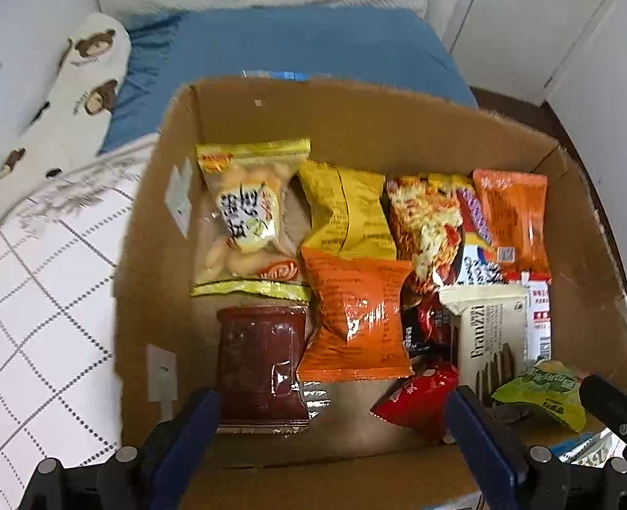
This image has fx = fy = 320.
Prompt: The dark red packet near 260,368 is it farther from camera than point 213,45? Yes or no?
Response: no

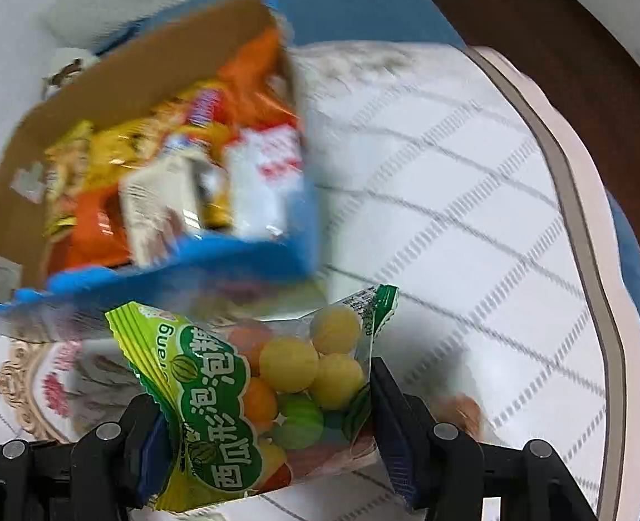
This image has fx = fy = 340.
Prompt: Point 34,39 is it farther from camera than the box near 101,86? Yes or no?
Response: yes

